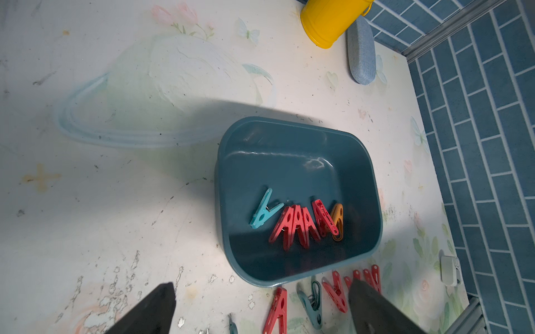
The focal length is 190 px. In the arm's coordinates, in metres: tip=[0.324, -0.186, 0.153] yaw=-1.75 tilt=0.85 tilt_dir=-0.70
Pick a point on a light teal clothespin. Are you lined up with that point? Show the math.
Light teal clothespin: at (264, 213)
Spot straight below the gripper: (201, 250)
Offset right in the picture: about 0.074 m
Offset up in the picture: about 0.040 m
Picture right, in the arm's axes = (cos(yaw), sin(yaw)) = (cos(-1.75), sin(-1.75)) = (-0.178, -0.984)
Picture up, in the arm's axes = (-sin(yaw), cos(yaw)) = (0.984, -0.178)
Move = offset right * picture right + offset up * picture up = 0.074 * (-0.178, -0.984) + 0.040 * (0.984, -0.178) = (0.026, -0.080) m
Goal = tip + move = (0.324, -0.186) + (0.026, -0.080) = (0.350, -0.266) m
Distance to move = sqrt(0.026^2 + (-0.080)^2) = 0.084 m
Lined up (within 0.02 m)? 0.084 >= 0.02, so no
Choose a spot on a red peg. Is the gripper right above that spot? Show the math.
Red peg: at (324, 219)
Spot straight below the gripper: (201, 250)
Offset right in the picture: about 0.175 m
Offset up in the picture: about 0.034 m
Picture right, in the arm's axes = (cos(yaw), sin(yaw)) = (cos(-1.75), sin(-1.75)) = (-0.178, -0.984)
Picture up, in the arm's axes = (-sin(yaw), cos(yaw)) = (0.984, -0.178)
Move = offset right * picture right + offset up * picture up = 0.175 * (-0.178, -0.984) + 0.034 * (0.984, -0.178) = (0.002, -0.178) m
Goal = tip + move = (0.324, -0.186) + (0.002, -0.178) = (0.326, -0.364) m
Distance to move = sqrt(0.002^2 + (-0.178)^2) = 0.178 m
Lined up (within 0.02 m)? 0.178 >= 0.02, so no
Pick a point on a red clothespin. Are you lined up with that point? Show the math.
Red clothespin: at (277, 311)
Spot straight below the gripper: (201, 250)
Offset right in the picture: about 0.094 m
Offset up in the picture: about -0.071 m
Picture right, in the arm's axes = (cos(yaw), sin(yaw)) = (cos(-1.75), sin(-1.75)) = (-0.178, -0.984)
Picture up, in the arm's axes = (-sin(yaw), cos(yaw)) = (0.984, -0.178)
Move = offset right * picture right + offset up * picture up = 0.094 * (-0.178, -0.984) + (-0.071) * (0.984, -0.178) = (-0.087, -0.080) m
Goal = tip + move = (0.324, -0.186) + (-0.087, -0.080) = (0.237, -0.266) m
Distance to move = sqrt((-0.087)^2 + (-0.080)^2) = 0.118 m
Lined up (within 0.02 m)? 0.118 >= 0.02, so no
